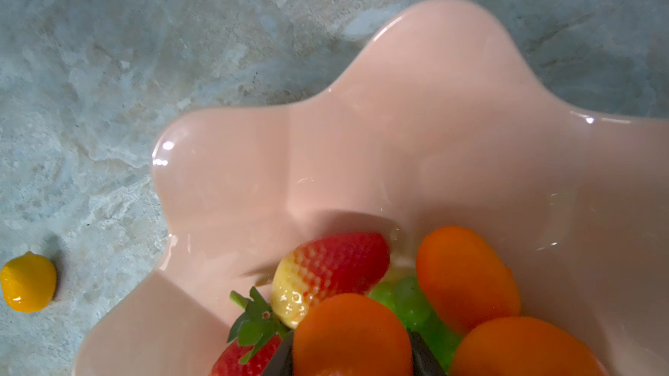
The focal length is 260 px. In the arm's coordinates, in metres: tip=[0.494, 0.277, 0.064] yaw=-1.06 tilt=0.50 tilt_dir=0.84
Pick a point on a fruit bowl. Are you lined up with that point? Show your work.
Fruit bowl: pixel (410, 113)
Where the gripper would land: (348, 346)
Offset right in the picture ~ 0.022 m
Offset up in the picture ~ 0.083 m
Picture right, in the arm's axes = (cos(yaw), sin(yaw)) = (cos(-1.06), sin(-1.06)) = (0.489, -0.872)
Picture up, in the arm's axes = (-sin(yaw), cos(yaw)) = (0.872, 0.489)
Move = offset right * picture right + offset up * picture up = 0.022 * (0.489, -0.872) + 0.083 * (0.872, 0.489) = (0.083, 0.021) m
New position = tip + move = (0.494, 0.277) + (0.083, 0.021) = (0.577, 0.298) m
Length of the move = sqrt(0.083**2 + 0.021**2) = 0.086 m
Lined up (within 0.02 m)? 0.086 >= 0.02, so no
